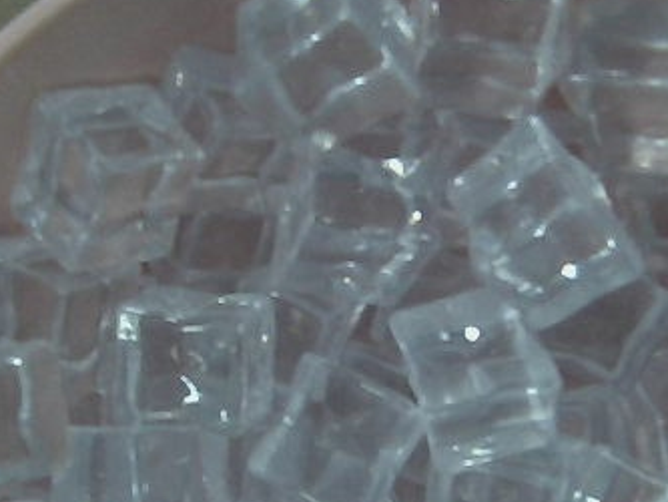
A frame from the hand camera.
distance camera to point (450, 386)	0.16 meters
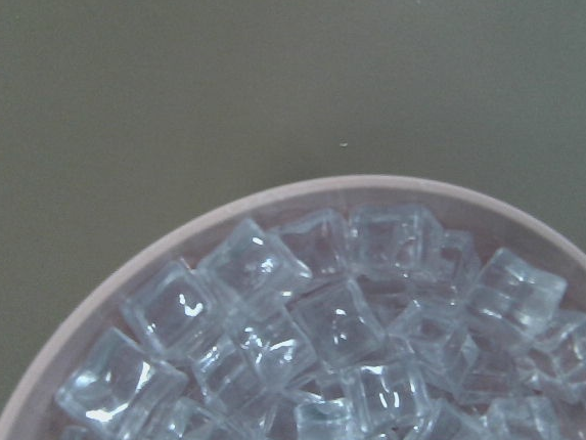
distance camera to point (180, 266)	0.15 meters
